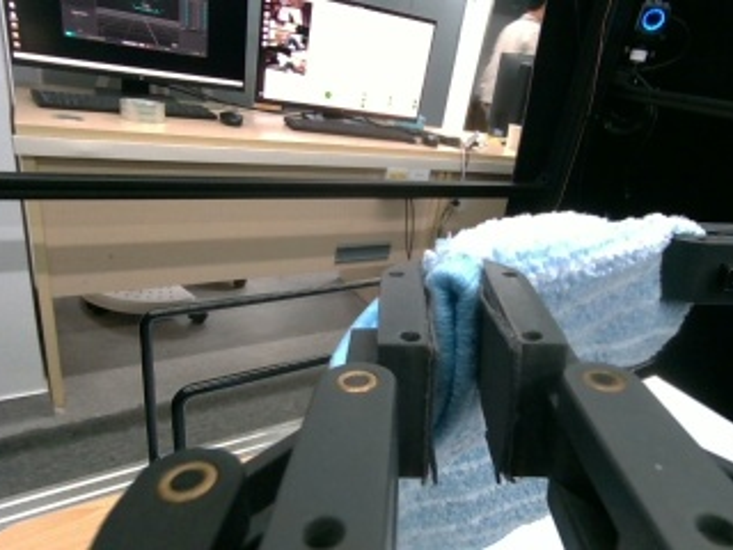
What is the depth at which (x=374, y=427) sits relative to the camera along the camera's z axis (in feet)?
0.202

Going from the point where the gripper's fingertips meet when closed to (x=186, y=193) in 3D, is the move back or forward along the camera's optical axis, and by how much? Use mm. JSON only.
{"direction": "forward", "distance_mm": 836}

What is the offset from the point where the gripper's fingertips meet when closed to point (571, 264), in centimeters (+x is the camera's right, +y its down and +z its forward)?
(3.8, -0.9, 1.8)

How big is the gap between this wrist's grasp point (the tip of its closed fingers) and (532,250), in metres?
0.029

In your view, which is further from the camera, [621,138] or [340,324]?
[340,324]

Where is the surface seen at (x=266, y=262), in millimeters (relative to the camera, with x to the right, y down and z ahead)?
(-292, -37, 1486)

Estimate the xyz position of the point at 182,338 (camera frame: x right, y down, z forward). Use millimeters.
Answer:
(-614, 211, 1694)

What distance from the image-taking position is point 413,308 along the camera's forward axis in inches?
3.52

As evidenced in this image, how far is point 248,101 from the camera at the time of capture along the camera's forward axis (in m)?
1.652

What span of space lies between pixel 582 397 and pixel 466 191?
1306 millimetres

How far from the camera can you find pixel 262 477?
0.069 metres

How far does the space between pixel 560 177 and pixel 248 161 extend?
89.1cm

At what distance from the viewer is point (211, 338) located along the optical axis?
1.720 metres

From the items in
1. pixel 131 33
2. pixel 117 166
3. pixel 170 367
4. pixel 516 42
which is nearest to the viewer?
pixel 117 166

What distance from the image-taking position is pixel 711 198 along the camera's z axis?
125.2 centimetres

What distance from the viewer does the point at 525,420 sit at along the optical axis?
7.7 centimetres

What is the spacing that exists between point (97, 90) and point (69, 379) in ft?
2.715

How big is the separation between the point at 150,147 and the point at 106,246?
0.279 m

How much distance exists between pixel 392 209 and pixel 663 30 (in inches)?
35.58

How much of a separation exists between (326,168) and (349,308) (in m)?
0.787

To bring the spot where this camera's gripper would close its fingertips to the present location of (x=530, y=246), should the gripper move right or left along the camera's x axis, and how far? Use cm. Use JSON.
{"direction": "right", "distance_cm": 2.4}

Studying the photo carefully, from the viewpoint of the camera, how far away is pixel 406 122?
6.021ft

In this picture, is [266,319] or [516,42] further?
[516,42]

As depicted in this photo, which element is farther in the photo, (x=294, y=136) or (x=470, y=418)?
(x=294, y=136)

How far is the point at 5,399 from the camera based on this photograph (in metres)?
1.233

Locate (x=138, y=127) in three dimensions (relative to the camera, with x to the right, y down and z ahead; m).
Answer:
(-0.535, -0.349, 1.195)

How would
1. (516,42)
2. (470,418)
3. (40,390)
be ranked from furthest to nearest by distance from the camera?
(516,42)
(40,390)
(470,418)
